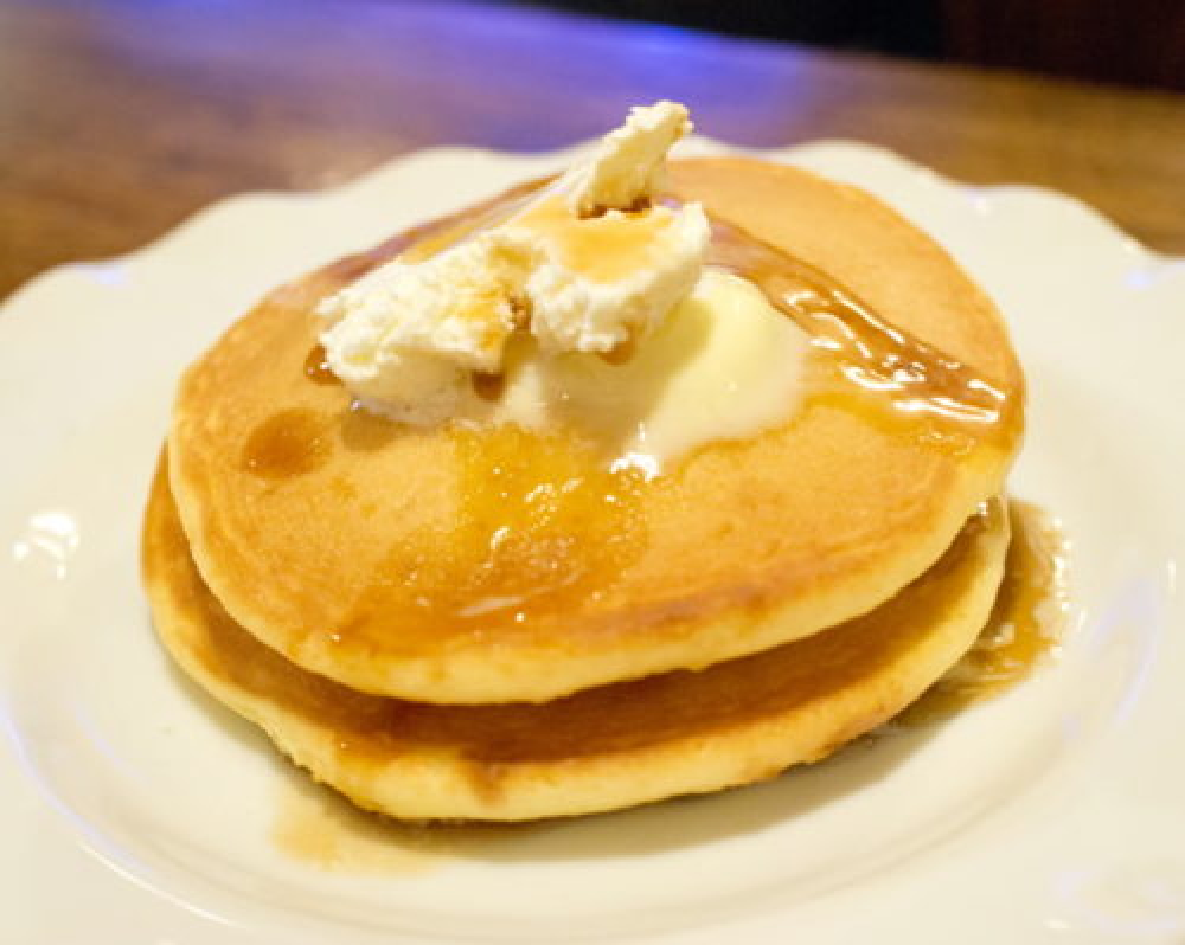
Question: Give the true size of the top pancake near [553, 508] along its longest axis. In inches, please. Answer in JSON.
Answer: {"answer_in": 4.9}

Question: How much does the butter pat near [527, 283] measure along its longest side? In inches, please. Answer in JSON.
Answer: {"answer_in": 2.4}

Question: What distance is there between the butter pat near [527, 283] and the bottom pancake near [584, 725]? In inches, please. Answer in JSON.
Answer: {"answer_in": 2.6}

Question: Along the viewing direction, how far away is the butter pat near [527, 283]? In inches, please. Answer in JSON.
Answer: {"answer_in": 11.8}

